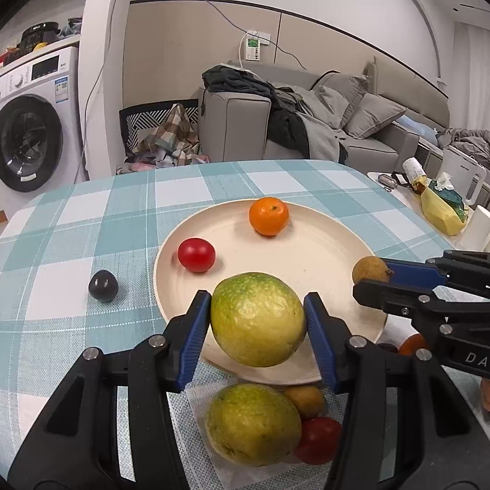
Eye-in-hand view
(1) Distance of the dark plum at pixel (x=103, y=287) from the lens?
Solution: 17.2 centimetres
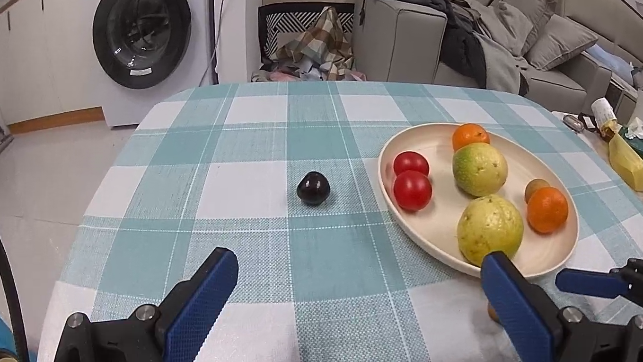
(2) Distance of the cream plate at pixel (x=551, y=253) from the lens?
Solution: 22.4 centimetres
